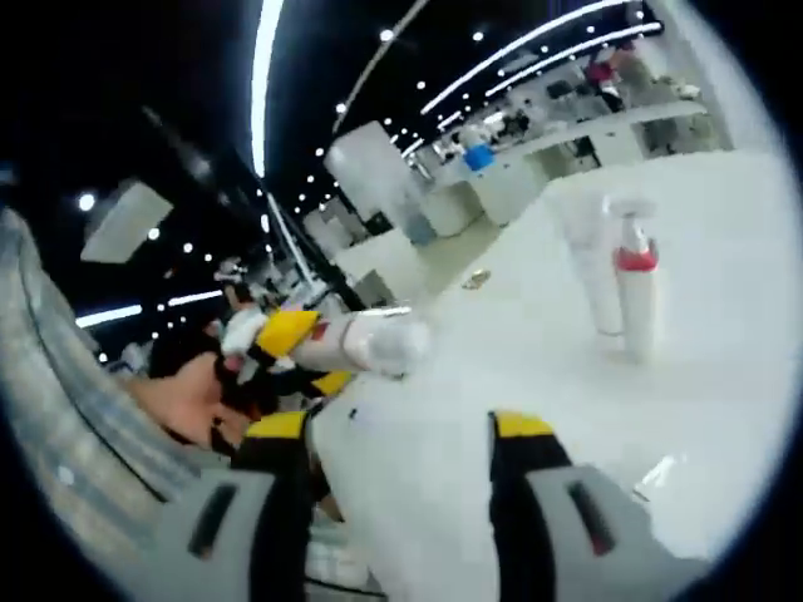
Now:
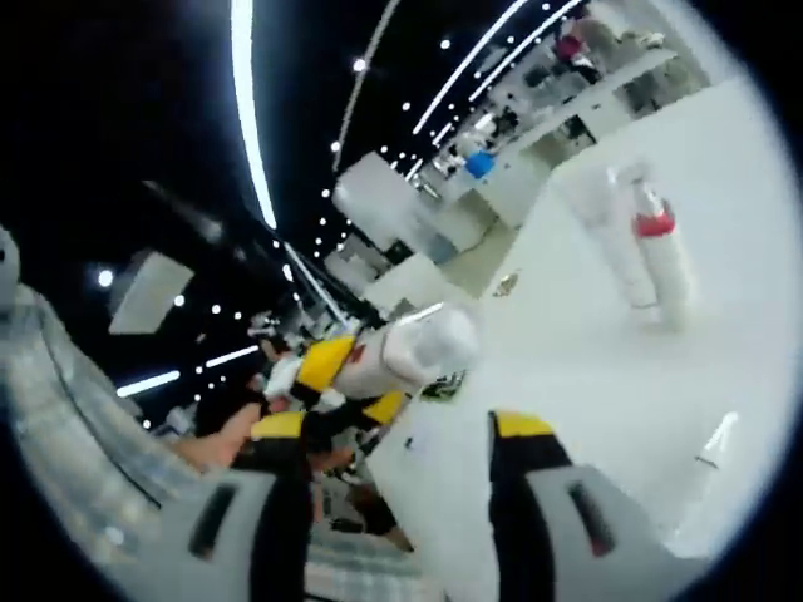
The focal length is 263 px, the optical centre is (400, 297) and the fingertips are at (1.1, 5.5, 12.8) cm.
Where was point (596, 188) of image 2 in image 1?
[588, 211]
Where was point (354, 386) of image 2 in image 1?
[309, 360]
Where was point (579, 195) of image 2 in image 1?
[569, 212]
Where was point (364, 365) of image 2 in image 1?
[323, 346]
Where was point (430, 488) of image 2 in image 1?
[368, 463]
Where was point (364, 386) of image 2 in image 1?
[319, 363]
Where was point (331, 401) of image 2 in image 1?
[284, 365]
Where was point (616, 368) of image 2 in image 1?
[570, 386]
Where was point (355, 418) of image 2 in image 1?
[304, 386]
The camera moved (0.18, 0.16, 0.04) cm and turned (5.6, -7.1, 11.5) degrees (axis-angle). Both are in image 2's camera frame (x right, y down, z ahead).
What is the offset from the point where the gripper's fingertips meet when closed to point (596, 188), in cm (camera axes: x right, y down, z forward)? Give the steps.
Match in image 1: (588, 211)
Lens distortion: too large to triangulate
Estimated depth: about 15.3 cm
Right of the camera: about 15.7 cm
Down from the camera: about -8.7 cm
Offset = (right, down, depth) - fingertips = (15.7, -8.7, 15.3) - (1.1, 5.5, 12.8) = (14.6, -14.2, 2.5) cm
Between the fingers? no
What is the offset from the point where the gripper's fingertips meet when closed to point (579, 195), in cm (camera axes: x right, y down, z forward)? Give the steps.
Match in image 1: (569, 212)
Lens distortion: too large to triangulate
Estimated depth: about 17.1 cm
Right of the camera: about 15.0 cm
Down from the camera: about -8.6 cm
Offset = (right, down, depth) - fingertips = (15.0, -8.6, 17.1) - (1.1, 5.5, 12.8) = (13.9, -14.1, 4.3) cm
Between the fingers? no
